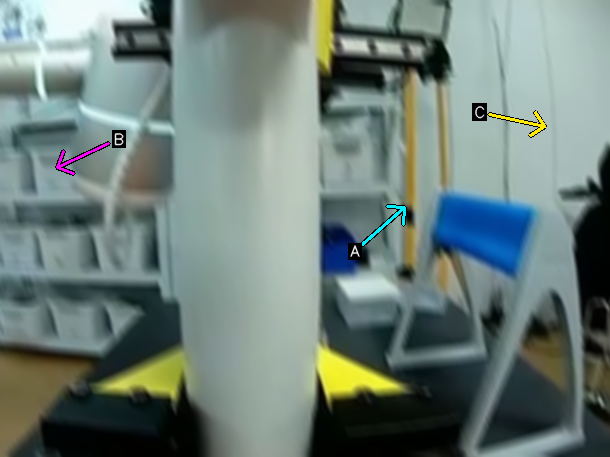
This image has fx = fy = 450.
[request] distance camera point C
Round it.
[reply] Approximately 2.8 m
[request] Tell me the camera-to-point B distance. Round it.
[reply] Approximately 2.1 m
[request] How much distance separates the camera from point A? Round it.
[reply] Approximately 2.1 m
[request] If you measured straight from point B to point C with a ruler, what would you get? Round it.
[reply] Approximately 3.0 m
